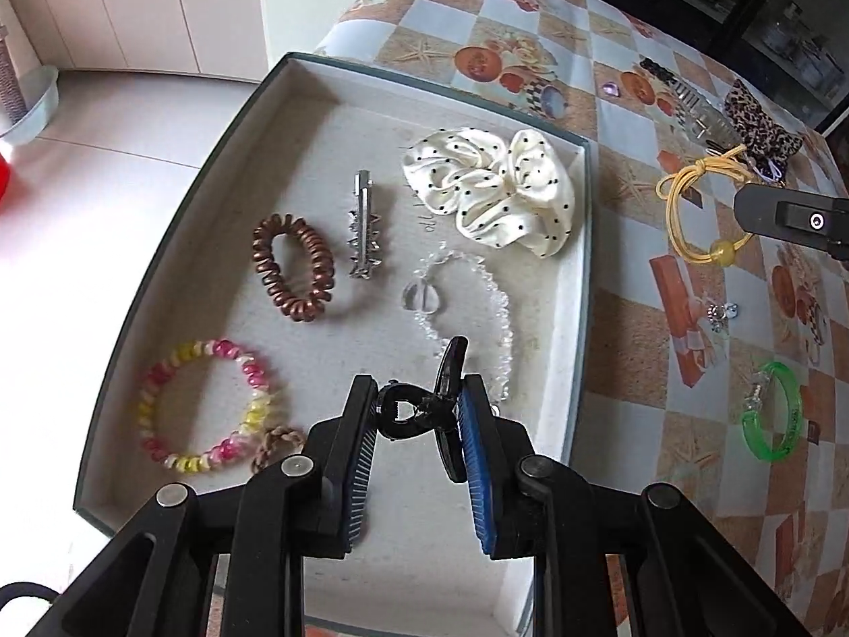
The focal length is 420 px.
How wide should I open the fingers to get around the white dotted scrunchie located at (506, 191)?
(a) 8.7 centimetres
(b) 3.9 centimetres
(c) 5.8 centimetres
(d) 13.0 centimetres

a

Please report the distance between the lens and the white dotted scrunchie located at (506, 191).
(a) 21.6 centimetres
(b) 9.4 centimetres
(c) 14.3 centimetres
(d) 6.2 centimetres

a

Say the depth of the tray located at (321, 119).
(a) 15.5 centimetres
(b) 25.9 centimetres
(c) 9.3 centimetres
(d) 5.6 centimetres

b

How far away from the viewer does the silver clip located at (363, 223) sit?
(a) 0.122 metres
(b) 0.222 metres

b

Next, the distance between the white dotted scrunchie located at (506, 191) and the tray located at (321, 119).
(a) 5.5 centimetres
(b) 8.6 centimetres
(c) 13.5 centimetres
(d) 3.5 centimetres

c

